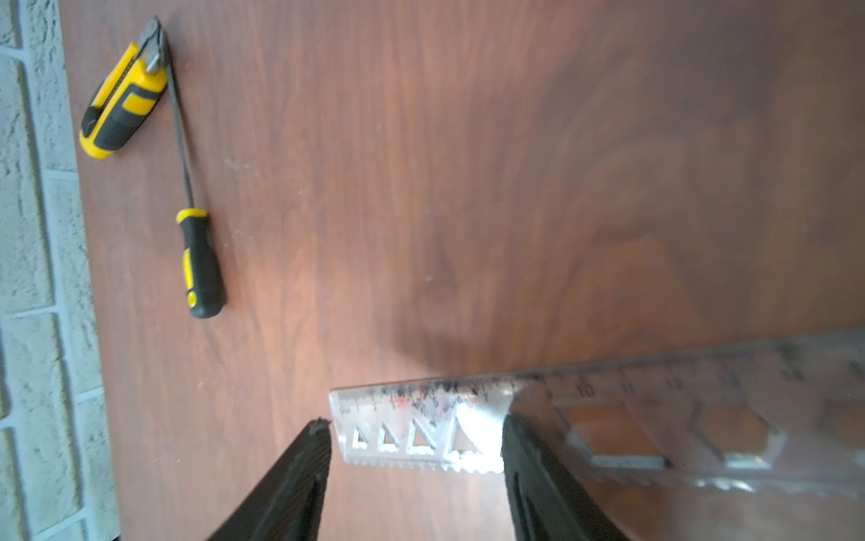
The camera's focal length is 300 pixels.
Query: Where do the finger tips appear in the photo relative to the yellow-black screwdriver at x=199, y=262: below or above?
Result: Below
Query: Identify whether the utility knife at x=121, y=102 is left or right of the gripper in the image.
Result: Left
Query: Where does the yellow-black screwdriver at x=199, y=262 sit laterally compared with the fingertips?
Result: 13.0 centimetres to the left
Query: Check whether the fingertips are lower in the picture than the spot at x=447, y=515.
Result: No
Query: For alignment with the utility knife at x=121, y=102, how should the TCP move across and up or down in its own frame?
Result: 19.9 centimetres to the left and 8.9 centimetres up
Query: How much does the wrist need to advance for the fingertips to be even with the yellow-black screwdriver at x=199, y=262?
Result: 9.6 centimetres
